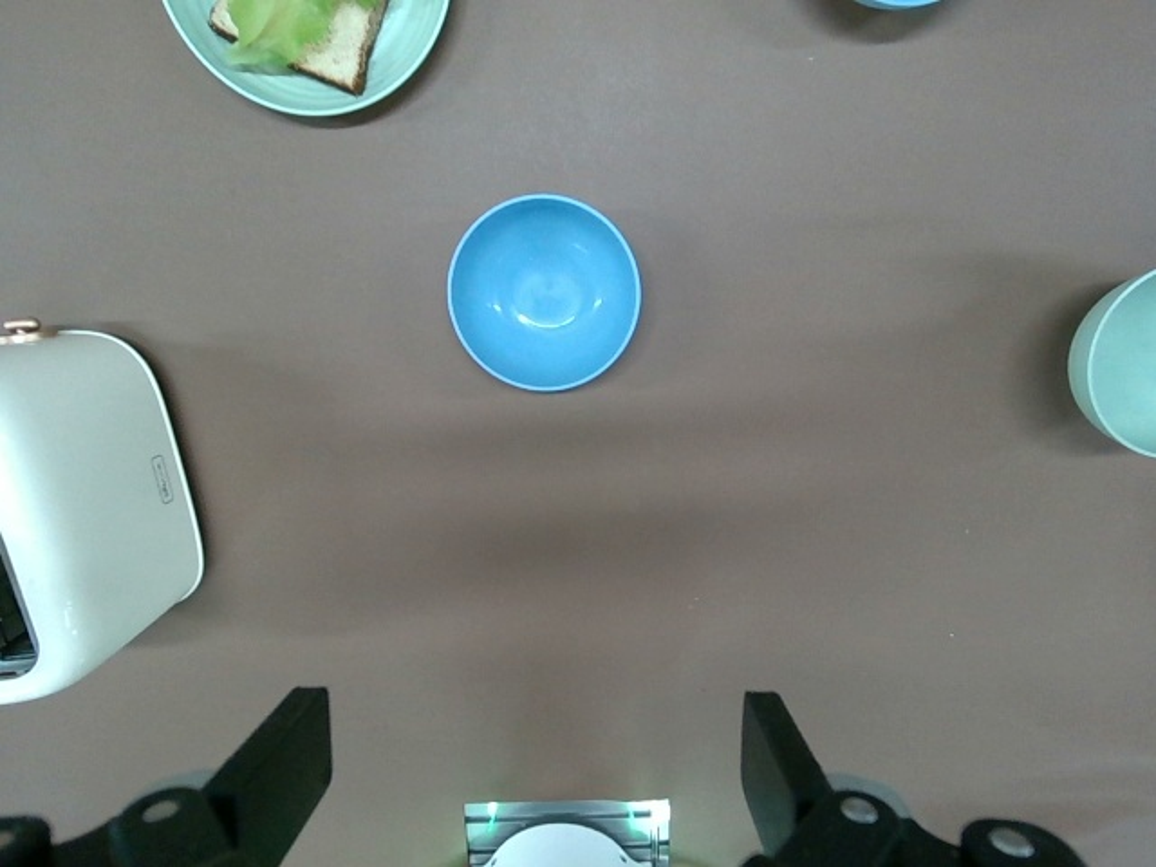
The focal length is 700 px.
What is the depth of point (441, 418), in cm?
56.5
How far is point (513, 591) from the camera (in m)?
0.606
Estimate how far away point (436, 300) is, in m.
0.541
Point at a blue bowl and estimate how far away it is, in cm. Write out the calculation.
Location: (544, 271)
Endpoints: (544, 195), (544, 391)
Span in the image = 391 − 195 = 196 px
Physical span ≈ 13.7 cm
Distance from the camera = focal length × physical span ÷ span in the image = 700 × 13.7 ÷ 196 = 48.9 cm
